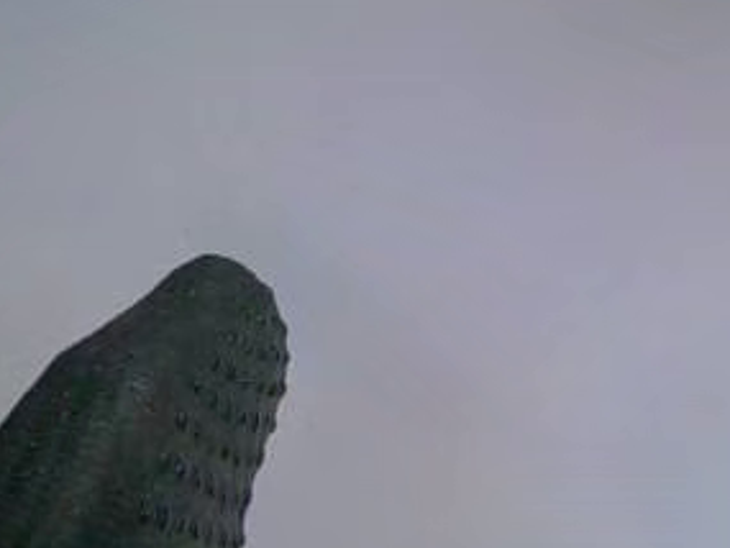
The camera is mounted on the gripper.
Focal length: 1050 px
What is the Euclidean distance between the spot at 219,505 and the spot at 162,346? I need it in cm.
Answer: 1.4 centimeters
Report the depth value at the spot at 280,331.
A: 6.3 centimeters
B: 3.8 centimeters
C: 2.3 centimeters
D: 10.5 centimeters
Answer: D
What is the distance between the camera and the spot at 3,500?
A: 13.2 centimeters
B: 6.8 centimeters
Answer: B
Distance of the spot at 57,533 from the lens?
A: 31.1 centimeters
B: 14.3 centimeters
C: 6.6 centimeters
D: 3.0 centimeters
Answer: C
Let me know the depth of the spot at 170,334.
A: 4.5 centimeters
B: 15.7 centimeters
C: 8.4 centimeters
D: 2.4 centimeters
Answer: C
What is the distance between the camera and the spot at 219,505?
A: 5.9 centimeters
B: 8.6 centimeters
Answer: B
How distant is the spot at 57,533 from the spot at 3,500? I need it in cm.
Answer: 0.5 centimeters
